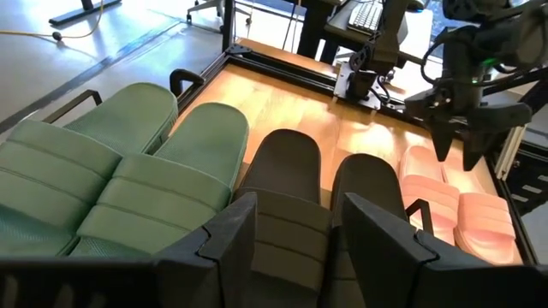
Q1. Who is nearer to the camera, the green slides located at [128, 171] or point [300, 125]?
A1. the green slides located at [128, 171]

Q2. Who is nearer to the camera, point [110, 191] or point [16, 82]?
A2. point [110, 191]

Q3. Who is nearer to the camera, point [381, 109] or the black slides located at [291, 213]?
A3. the black slides located at [291, 213]

Q4. Who is nearer to the camera, point [486, 62] or point [50, 161]?
A4. point [50, 161]

